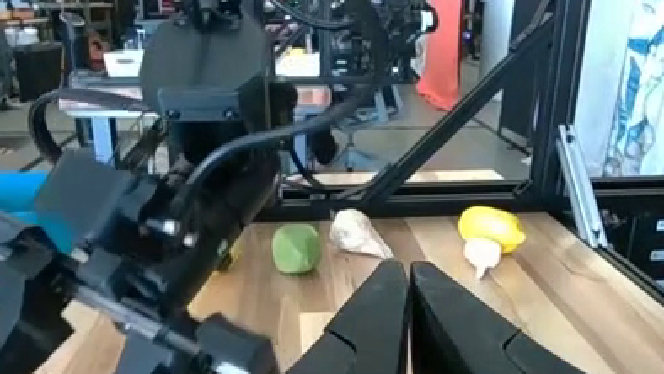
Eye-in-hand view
Looking at this photo, what's the depth of the spot at pixel column 410, row 196?

Around 65.6 cm.

Say the depth of the spot at pixel column 435, row 334.

Around 7.8 cm.

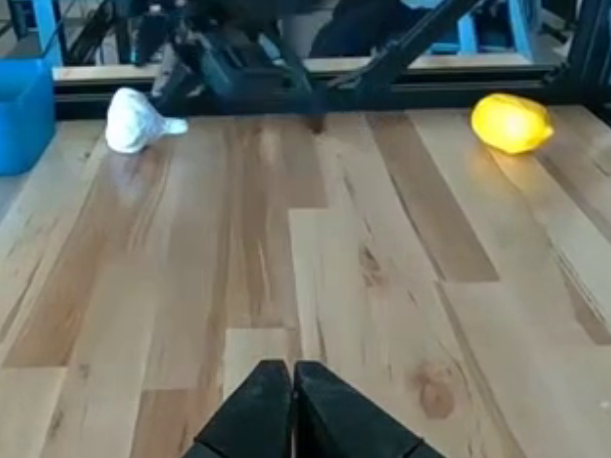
Looking at this photo, what's the depth of the spot at pixel column 519, row 394?

Around 32.5 cm.

Say the depth of the spot at pixel column 351, row 224.

Around 46.6 cm.

